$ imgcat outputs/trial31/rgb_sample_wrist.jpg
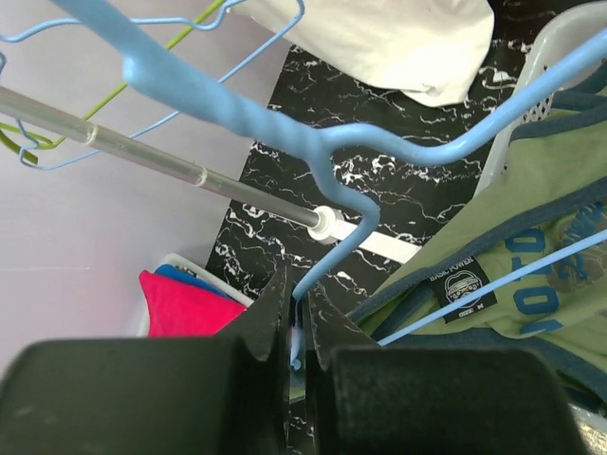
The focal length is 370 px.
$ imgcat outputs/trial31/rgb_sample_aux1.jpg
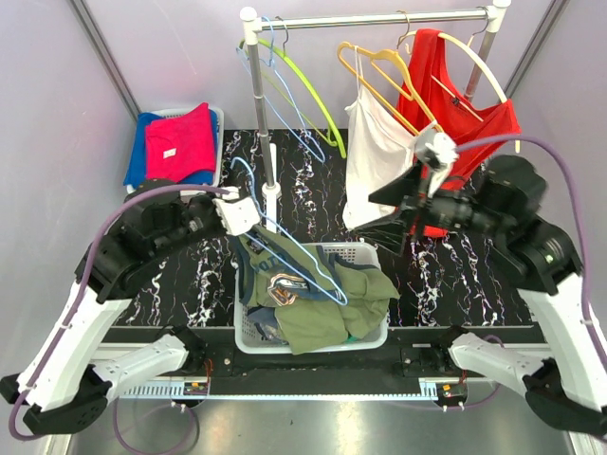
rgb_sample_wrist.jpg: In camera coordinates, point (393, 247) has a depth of 510 mm.
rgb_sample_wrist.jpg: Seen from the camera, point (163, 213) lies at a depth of 701 mm.
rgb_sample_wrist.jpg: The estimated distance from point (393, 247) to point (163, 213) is 439 mm.
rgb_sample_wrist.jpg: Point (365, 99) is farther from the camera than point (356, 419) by 581 mm.
